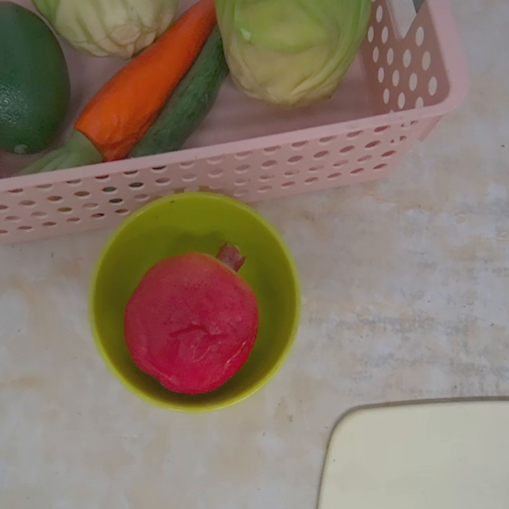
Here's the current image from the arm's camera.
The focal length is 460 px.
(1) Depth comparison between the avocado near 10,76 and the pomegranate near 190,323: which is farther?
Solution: avocado
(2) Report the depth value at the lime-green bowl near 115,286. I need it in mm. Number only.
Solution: 251
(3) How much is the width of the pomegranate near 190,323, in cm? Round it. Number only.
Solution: 7
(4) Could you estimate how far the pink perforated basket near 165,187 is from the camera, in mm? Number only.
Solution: 257
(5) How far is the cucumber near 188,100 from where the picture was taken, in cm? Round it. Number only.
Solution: 29
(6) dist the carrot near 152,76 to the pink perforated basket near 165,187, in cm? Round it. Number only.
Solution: 8
